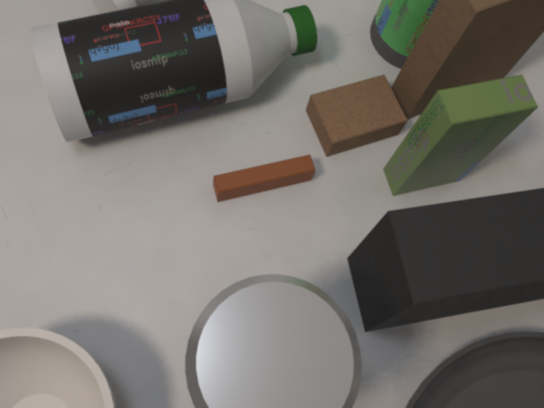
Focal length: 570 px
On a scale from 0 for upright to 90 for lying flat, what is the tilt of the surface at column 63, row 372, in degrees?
44°
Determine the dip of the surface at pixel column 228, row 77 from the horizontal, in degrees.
65°
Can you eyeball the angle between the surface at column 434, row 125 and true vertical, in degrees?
0°
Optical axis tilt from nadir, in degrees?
22°
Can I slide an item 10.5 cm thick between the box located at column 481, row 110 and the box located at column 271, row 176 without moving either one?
No
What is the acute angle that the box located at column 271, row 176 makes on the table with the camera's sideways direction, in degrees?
16°
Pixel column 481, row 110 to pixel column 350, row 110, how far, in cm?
9.9 cm
